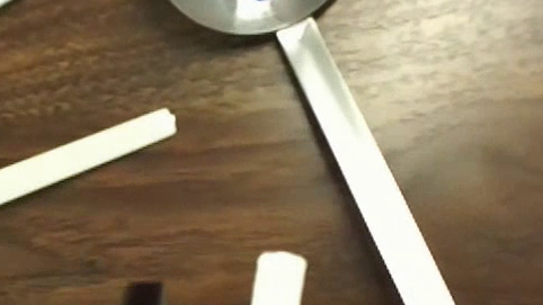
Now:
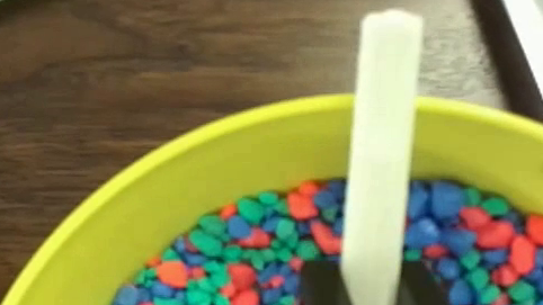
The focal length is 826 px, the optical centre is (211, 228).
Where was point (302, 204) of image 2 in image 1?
out of view
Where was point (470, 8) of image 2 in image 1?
[341, 212]
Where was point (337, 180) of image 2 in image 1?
out of view
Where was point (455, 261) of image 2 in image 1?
out of view
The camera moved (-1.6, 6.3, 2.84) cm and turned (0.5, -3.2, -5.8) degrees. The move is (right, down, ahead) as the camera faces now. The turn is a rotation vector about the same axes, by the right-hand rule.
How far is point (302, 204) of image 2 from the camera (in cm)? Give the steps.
Match in image 1: out of view, so can't triangulate
Depth ≈ 19.3 cm
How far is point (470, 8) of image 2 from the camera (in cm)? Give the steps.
Match in image 1: (341, 212)
Lens distortion: small
With the camera's turn undone = (341, 212) rotated by (-0.5, 3.2, 5.8) degrees = (389, 235)
Shift in y = 235 - 8 = 227 px
Pixels from centre = 235 - 228 = 7 px
Depth = (focal length × move down - pixels from centre × move ahead) / shift = (826 × 6.3 - 7 × 2.84) / 227 = (5203.8 - 19.88) / 227 = 5183.92 / 227 = 22.8 cm
